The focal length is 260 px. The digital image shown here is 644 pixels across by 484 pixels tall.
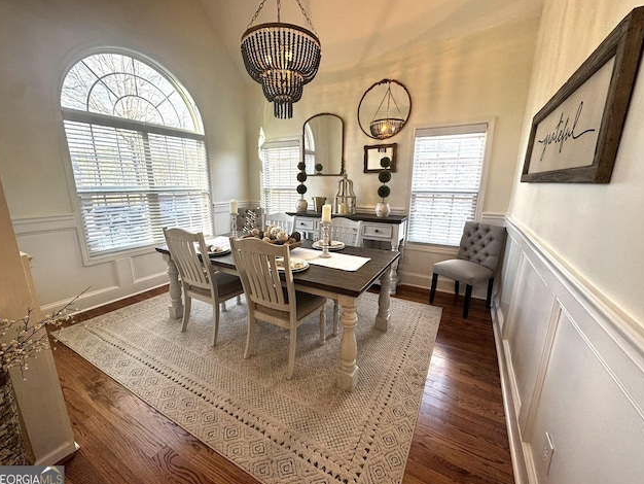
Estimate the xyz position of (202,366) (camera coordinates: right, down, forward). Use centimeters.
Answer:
(-89, 92, 195)

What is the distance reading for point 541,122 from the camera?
74.2 inches

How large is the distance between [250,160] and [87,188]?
2.30 m

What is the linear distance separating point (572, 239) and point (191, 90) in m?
4.18

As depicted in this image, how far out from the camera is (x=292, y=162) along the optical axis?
4122 mm

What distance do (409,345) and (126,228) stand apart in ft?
10.8

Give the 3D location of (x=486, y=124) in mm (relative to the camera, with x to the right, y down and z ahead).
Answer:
(1769, -1274, 2873)

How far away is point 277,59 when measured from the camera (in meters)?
1.75

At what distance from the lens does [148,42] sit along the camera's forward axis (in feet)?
9.94

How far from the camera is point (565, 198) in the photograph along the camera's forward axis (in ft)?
4.17

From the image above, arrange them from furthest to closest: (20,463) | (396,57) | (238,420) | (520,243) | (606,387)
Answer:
(396,57), (520,243), (238,420), (20,463), (606,387)

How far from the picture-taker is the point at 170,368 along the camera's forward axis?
6.32 feet

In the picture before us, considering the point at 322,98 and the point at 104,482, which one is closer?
the point at 104,482

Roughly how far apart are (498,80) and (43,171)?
4.51 metres

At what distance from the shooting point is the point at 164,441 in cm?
141

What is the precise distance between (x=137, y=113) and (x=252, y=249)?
269 centimetres

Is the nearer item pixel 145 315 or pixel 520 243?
pixel 520 243

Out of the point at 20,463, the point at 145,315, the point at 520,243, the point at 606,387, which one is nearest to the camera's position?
the point at 606,387

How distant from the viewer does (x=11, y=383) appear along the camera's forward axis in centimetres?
109

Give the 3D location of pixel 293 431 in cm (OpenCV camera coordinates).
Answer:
(-16, 105, 145)

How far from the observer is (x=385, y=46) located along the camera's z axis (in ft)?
10.2

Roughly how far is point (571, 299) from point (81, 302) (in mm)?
3845

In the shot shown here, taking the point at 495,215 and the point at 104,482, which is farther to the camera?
the point at 495,215
